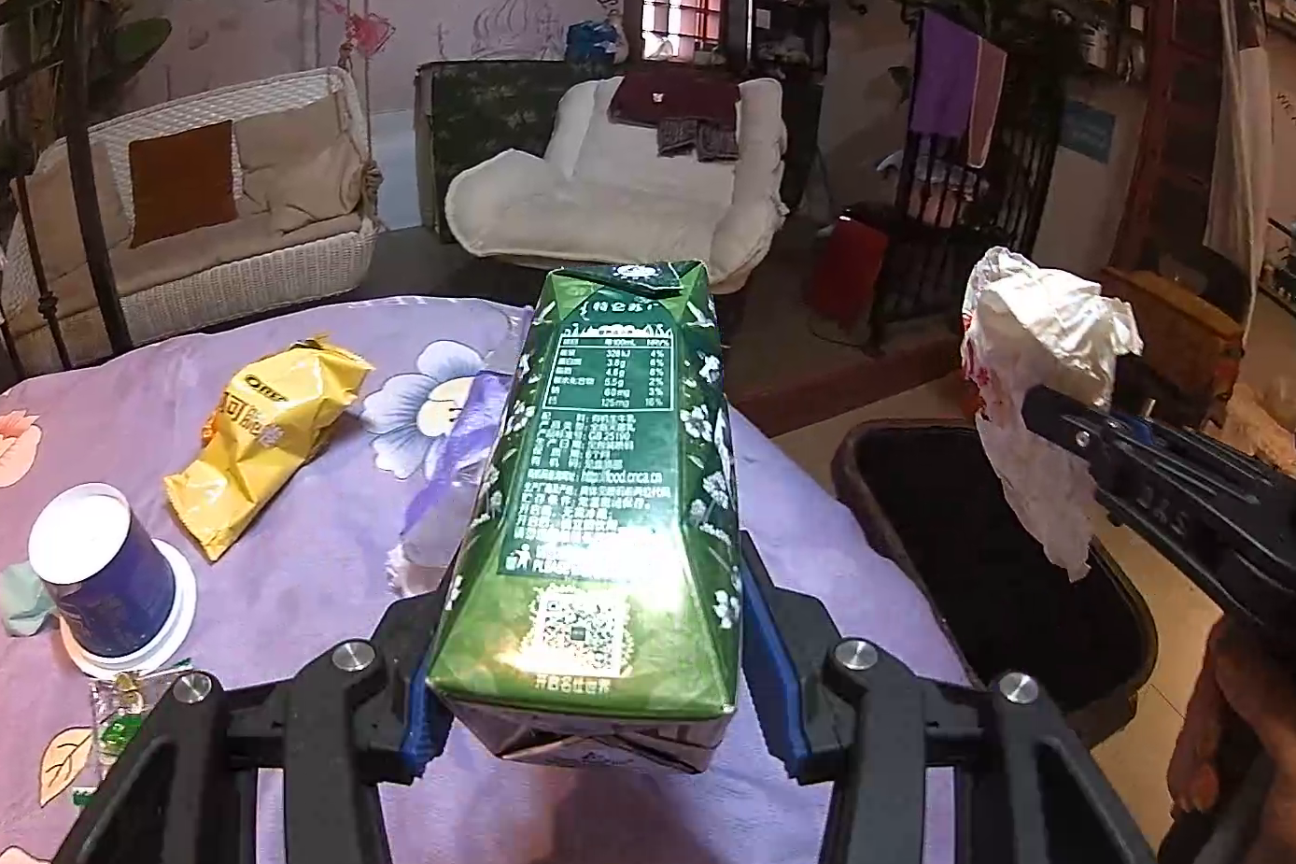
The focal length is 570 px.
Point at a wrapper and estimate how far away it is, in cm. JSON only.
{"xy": [1044, 371], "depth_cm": 16.2}
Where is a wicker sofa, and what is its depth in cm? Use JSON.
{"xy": [232, 212], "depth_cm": 134.6}
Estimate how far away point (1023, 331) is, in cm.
16.2
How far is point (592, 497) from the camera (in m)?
0.091
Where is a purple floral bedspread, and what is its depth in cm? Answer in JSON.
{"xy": [306, 576], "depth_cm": 24.9}
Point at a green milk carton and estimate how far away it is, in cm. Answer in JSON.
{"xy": [605, 483], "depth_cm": 9.2}
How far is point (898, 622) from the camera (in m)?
0.224
